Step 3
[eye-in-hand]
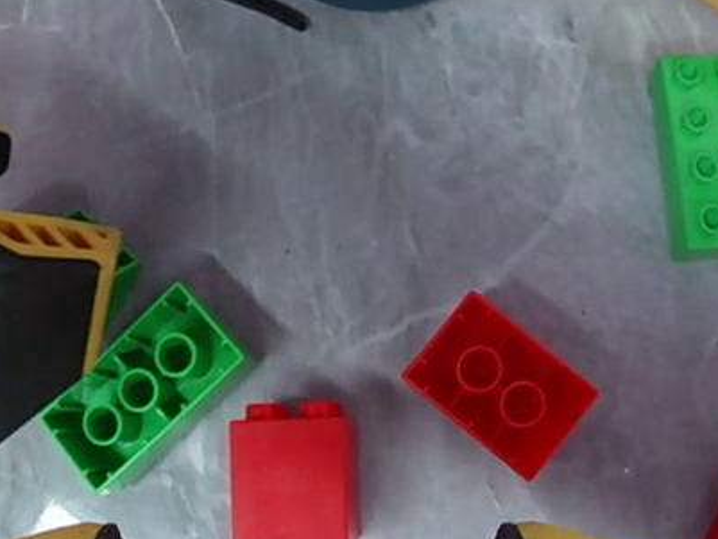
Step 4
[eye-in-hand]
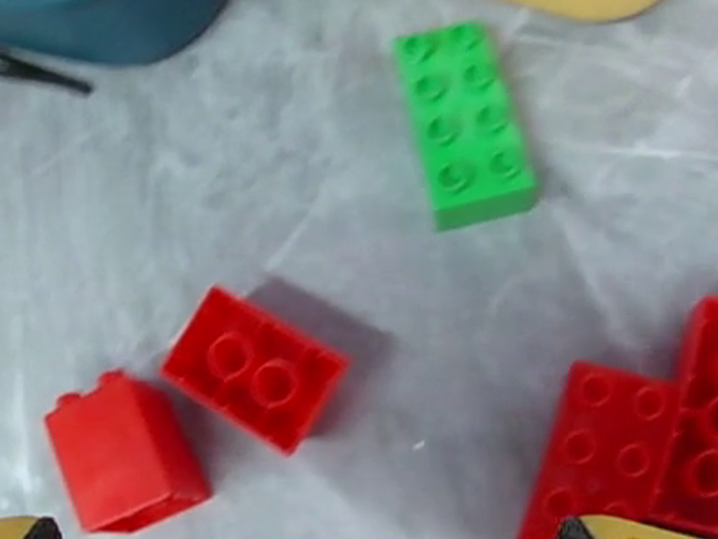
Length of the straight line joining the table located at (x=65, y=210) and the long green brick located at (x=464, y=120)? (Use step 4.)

14.9cm

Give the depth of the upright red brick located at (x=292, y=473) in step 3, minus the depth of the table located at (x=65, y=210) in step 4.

-8.4cm

